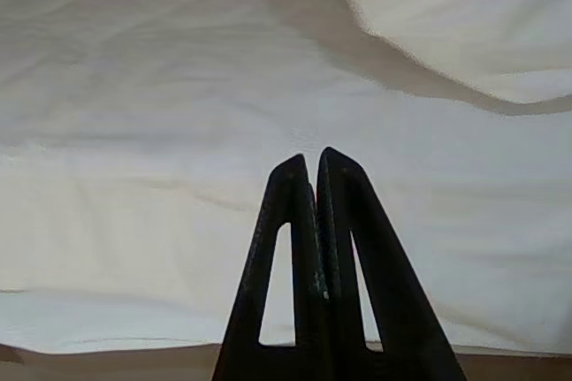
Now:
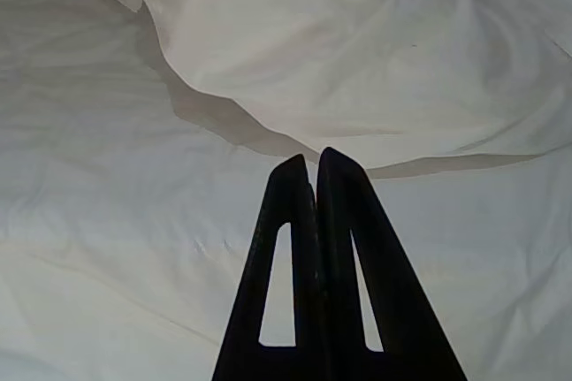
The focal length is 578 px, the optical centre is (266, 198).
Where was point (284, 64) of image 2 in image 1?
[475, 4]
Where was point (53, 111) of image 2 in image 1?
[213, 65]
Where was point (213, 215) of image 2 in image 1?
[382, 152]
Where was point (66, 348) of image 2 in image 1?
[220, 289]
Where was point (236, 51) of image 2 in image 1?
out of view
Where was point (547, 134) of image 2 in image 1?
out of view
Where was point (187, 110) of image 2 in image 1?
[339, 61]
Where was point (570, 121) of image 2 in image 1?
out of view
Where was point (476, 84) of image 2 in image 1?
out of view
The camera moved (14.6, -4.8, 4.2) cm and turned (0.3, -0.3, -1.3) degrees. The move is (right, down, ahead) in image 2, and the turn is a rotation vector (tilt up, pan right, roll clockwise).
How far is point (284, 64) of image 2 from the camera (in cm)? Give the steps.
In image 1: (475, 4)
Lens distortion: small
Corrected for the turn = (475, 4) rotated by (-0.3, 0.3, 1.3) degrees = (482, 12)
Parallax in x = 482 - 284 = 198 px
Pixels from centre = 482 - 266 = 216 px
Depth = (focal length * move right - pixels from centre * move ahead) / parallax = (578 * 14.6 - 216 * 4.2) / 198 = (8438.8 - 907.2) / 198 = 7531.6 / 198 = 38.0 cm
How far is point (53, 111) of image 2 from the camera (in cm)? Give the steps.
In image 1: (213, 65)
Lens distortion: small
Corrected for the turn = (213, 65) rotated by (-0.3, 0.3, 1.3) degrees = (219, 67)
Parallax in x = 219 - 53 = 166 px
Pixels from centre = 219 - 266 = -47 px
Depth = (focal length * move right - pixels from centre * move ahead) / parallax = (578 * 14.6 - (-47) * 4.2) / 166 = (8438.8 - (-197.4)) / 166 = 8636.2 / 166 = 52.0 cm
